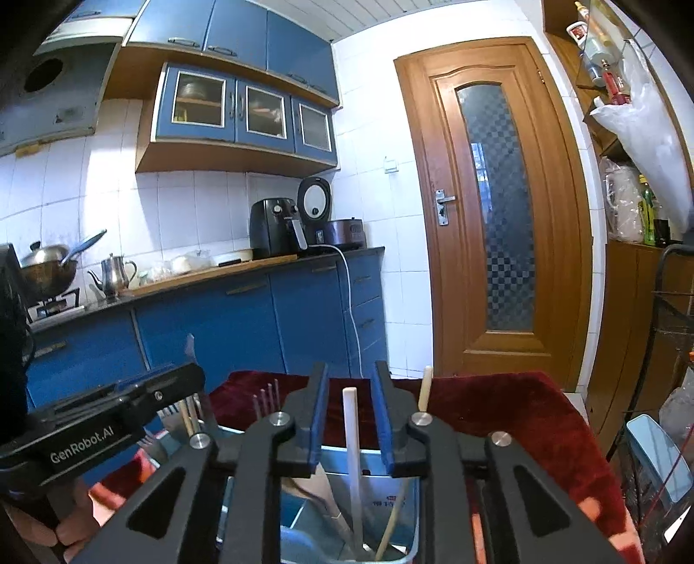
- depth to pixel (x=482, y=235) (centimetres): 113
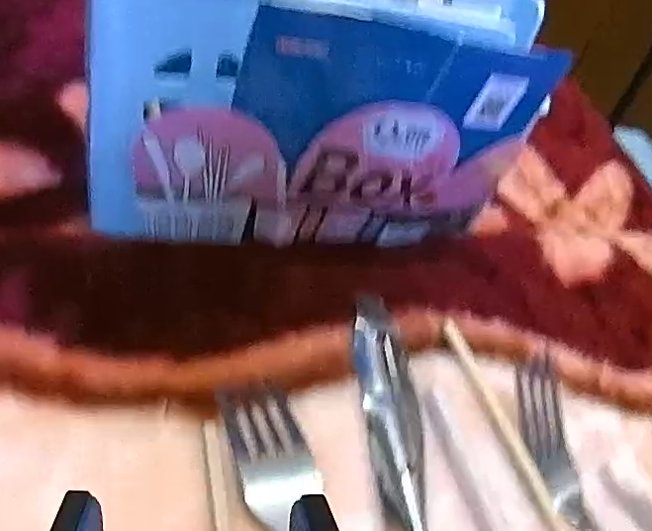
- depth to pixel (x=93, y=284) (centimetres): 21
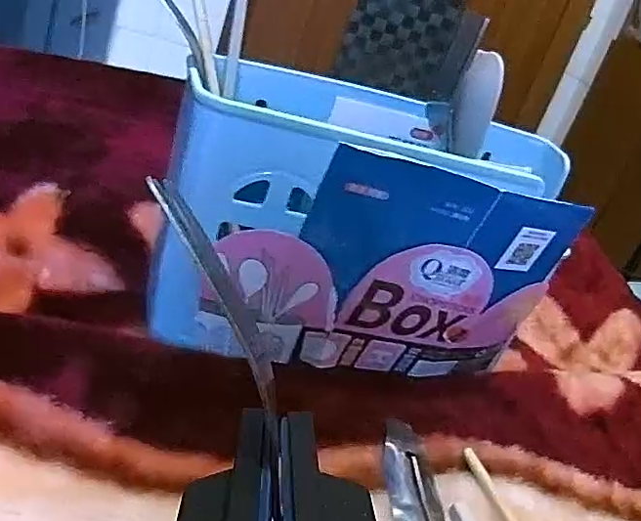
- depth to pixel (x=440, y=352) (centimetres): 27
